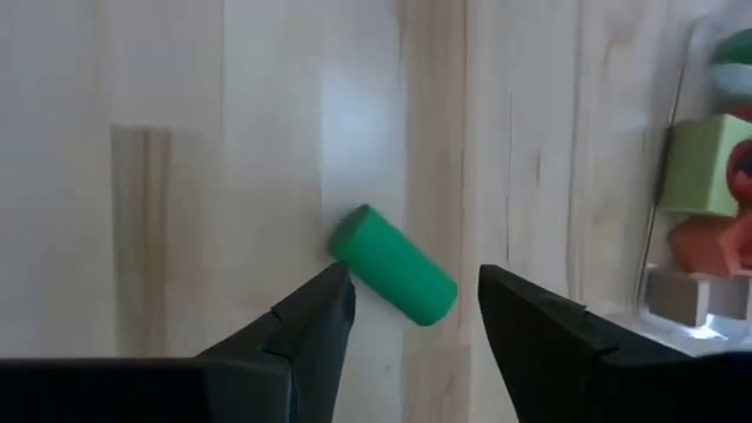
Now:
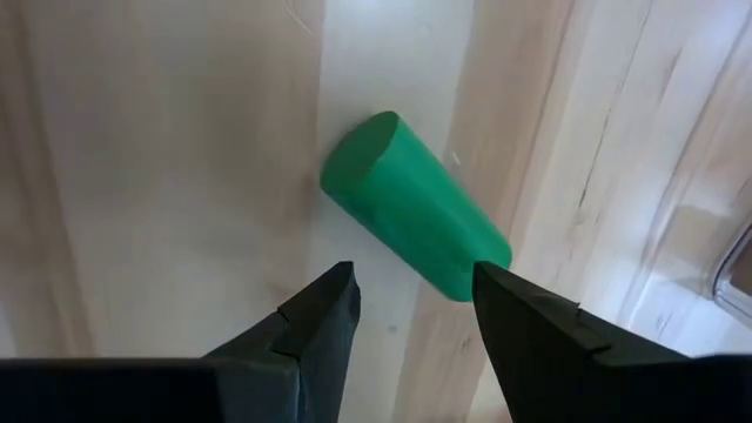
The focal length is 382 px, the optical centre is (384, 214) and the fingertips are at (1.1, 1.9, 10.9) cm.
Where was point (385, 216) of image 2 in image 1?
[374, 271]
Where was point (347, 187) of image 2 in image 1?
[345, 249]
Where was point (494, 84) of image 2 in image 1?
[427, 186]
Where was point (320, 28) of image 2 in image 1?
[319, 165]
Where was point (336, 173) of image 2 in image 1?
[337, 241]
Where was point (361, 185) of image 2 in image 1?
[354, 247]
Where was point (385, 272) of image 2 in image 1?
[378, 316]
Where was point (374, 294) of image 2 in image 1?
[370, 336]
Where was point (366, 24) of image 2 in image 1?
[344, 160]
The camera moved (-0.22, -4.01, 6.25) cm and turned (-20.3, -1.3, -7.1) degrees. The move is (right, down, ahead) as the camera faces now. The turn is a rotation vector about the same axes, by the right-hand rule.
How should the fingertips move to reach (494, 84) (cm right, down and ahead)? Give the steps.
Match in image 1: (427, 186)
Lens distortion: small
Corrected for the turn = (427, 186) rotated by (20.3, 1.3, 7.1) degrees = (453, 47)
Disparity in x = 453 - 494 = -41 px
Pixels from centre = 453 - 384 = 69 px
Depth = (focal length * move right - pixels from centre * move ahead) / disparity = (382 * (-0.22) - 69 * 6.25) / (-41) = (-84.04 - 431.25) / (-41) = -515.29 / (-41) = 12.6 cm
Right of the camera = (x - centre x) * depth / focal length = (494 - 384) * 12.6 / 382 = 3.6 cm
Down from the camera = (y - centre y) * depth / focal length = (84 - 214) * 12.6 / 382 = -4.3 cm
Offset = (right, down, depth) - fingertips = (3.6, -4.3, 12.6) - (1.1, 1.9, 10.9) = (2.5, -6.2, 1.7) cm
Would closing now pinch that exact spot? no
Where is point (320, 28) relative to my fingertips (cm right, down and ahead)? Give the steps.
Match in image 1: (319, 165)
Lens distortion: small
Corrected for the turn = (319, 165) rotated by (20.3, 1.3, 7.1) degrees = (337, 6)
Disparity in y = 6 - 28 = -22 px
Pixels from centre = 6 - 214 = -208 px
Depth = (focal length * move down - pixels from centre * move ahead) / disparity = (382 * (-4.01) - (-208) * 6.25) / (-22) = (-1531.82 - (-1300)) / (-22) = -231.82 / (-22) = 10.5 cm
Right of the camera = (x - centre x) * depth / focal length = (320 - 384) * 10.5 / 382 = -1.8 cm
Down from the camera = (y - centre y) * depth / focal length = (28 - 214) * 10.5 / 382 = -5.1 cm
Offset = (right, down, depth) - fingertips = (-1.8, -5.1, 10.5) - (1.1, 1.9, 10.9) = (-2.9, -7.0, -0.4) cm
Would closing now pinch that exact spot? no
